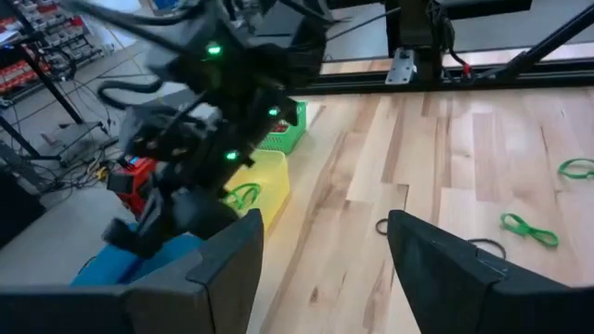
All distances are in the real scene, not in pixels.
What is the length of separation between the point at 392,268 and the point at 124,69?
5041 millimetres

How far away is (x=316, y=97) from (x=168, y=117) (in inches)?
19.68

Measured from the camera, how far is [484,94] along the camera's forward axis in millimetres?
572

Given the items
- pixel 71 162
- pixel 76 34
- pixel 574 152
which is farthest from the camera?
pixel 76 34

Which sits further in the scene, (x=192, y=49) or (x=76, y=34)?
(x=76, y=34)

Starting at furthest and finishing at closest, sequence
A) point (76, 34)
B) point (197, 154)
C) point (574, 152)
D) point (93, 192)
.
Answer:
point (76, 34) → point (93, 192) → point (574, 152) → point (197, 154)

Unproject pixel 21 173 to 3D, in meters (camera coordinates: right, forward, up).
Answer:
(-2.165, 2.320, -0.026)

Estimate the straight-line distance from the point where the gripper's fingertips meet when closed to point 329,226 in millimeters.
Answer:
322

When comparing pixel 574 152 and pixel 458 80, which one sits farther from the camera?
pixel 458 80

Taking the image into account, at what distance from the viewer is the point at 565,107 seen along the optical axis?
0.493 m

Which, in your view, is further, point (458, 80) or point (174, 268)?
point (458, 80)

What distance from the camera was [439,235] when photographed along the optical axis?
0.274 feet

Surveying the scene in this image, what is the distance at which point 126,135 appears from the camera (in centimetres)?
24.5

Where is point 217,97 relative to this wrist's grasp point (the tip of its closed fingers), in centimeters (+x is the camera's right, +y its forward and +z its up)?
(-8.2, 15.4, 8.2)

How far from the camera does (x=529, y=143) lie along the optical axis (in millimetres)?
452

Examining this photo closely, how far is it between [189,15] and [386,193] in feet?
1.111

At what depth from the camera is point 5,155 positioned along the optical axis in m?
2.231

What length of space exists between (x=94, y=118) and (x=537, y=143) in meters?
3.877

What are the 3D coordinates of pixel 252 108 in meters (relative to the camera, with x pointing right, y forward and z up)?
(-0.044, 0.283, 0.058)

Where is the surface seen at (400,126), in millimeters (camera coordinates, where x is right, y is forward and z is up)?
(188, 560, 80)

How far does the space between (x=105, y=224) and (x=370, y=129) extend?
1.972 meters

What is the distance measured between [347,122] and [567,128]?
351mm

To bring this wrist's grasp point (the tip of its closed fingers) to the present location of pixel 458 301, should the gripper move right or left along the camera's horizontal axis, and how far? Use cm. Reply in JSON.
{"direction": "right", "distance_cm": 2.6}

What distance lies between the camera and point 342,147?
21.78 inches

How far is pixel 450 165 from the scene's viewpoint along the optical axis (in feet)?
1.495

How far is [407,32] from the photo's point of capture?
55.6cm

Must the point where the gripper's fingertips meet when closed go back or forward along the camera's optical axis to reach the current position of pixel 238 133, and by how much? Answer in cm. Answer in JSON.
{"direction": "forward", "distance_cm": 17.5}
